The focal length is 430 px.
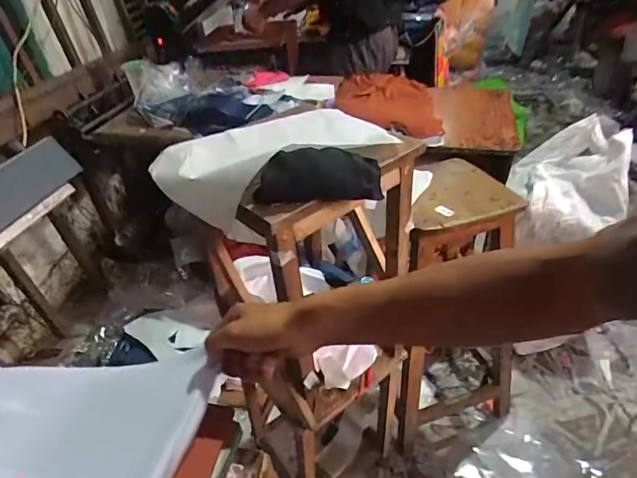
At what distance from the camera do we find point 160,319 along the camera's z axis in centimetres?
154.7

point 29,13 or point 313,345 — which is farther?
point 29,13

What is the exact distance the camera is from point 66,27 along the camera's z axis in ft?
4.999

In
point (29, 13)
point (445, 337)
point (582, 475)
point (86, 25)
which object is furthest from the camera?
point (86, 25)

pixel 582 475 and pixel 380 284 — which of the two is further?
pixel 582 475

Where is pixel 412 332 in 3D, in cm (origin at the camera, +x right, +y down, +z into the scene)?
(9.7, 9.6, 44.1)

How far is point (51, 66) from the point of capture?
1.531 meters

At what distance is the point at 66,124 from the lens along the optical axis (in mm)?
1352

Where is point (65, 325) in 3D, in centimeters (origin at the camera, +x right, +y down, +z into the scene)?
(-94.4, 32.2, 159.9)

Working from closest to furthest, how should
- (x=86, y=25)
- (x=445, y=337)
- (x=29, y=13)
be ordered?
(x=445, y=337)
(x=29, y=13)
(x=86, y=25)

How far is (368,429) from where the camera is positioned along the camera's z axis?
4.196 ft

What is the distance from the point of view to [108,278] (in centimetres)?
168.0

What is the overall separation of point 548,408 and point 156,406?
131.5 centimetres

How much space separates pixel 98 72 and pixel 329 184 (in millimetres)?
1377

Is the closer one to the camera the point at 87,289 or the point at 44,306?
the point at 44,306

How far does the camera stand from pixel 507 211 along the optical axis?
0.952m

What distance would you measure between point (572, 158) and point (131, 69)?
143.1cm

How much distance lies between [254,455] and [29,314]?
134.8cm

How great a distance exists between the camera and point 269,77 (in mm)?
1519

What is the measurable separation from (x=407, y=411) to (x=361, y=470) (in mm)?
217

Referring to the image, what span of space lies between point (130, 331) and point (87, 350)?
297 millimetres

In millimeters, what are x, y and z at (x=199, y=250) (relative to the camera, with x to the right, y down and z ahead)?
(-426, 42, 1535)

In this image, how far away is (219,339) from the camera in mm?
449
